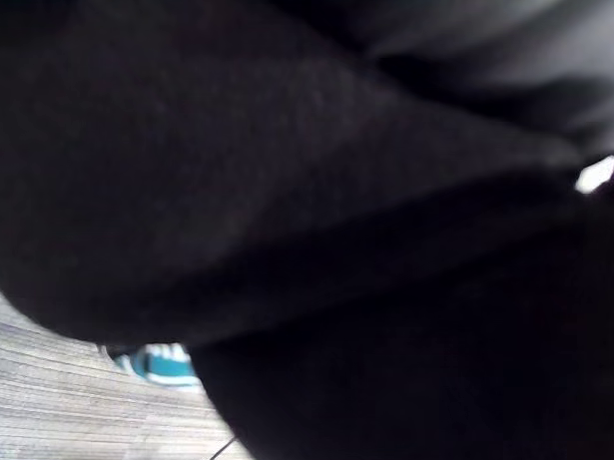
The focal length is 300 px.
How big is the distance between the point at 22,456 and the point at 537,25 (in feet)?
2.691

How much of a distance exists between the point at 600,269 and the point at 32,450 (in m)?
0.805

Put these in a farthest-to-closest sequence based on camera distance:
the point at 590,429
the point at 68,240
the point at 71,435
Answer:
1. the point at 71,435
2. the point at 68,240
3. the point at 590,429

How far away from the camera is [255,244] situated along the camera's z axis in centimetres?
5.7

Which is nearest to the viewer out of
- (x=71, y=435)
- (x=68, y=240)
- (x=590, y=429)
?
(x=590, y=429)

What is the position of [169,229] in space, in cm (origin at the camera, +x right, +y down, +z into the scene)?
(-2.5, 0.0, 5.7)

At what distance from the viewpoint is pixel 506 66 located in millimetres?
46

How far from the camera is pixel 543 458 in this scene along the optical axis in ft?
0.122

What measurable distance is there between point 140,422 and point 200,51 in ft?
2.594

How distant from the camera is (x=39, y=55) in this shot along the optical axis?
5.1 cm

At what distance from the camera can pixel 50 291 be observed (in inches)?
2.47

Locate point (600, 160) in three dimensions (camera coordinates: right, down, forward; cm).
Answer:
(5.9, -1.4, 5.9)

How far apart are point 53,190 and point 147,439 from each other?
0.801 m

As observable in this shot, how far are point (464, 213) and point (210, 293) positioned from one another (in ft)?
0.169

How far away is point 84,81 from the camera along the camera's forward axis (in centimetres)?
5.3

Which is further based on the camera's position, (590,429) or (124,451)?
(124,451)

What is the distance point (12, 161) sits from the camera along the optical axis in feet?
0.175

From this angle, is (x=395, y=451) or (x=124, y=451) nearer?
(x=395, y=451)

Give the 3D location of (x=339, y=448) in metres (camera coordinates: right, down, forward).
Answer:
(0.006, 0.037, 0.049)

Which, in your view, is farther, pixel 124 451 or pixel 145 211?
pixel 124 451

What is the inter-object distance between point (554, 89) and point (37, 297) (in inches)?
4.05

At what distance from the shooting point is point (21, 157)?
5.3cm

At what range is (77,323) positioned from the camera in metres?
0.067
